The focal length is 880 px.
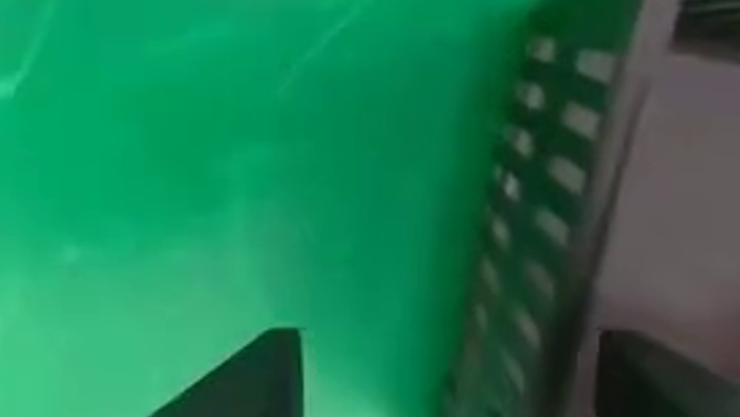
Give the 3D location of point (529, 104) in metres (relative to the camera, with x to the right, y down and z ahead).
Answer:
(0.023, -0.015, 0.129)

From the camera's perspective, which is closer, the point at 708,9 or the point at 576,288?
the point at 576,288

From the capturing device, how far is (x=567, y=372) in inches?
3.86

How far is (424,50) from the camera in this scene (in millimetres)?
137

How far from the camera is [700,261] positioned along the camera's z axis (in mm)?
158

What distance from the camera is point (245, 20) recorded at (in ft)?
0.420

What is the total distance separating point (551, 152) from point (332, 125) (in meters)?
0.039

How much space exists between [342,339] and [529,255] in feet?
0.156

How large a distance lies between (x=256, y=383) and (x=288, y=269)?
5.6 cm

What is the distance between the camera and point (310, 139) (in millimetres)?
137

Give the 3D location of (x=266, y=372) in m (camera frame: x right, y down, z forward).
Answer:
(-0.011, 0.017, 0.091)

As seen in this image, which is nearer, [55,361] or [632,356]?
[632,356]

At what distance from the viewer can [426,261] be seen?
15.0 cm

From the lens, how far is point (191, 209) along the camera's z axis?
0.135m

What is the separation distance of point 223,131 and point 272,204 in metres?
0.014

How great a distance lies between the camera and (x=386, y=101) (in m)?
0.138

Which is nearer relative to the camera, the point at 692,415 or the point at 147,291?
the point at 692,415
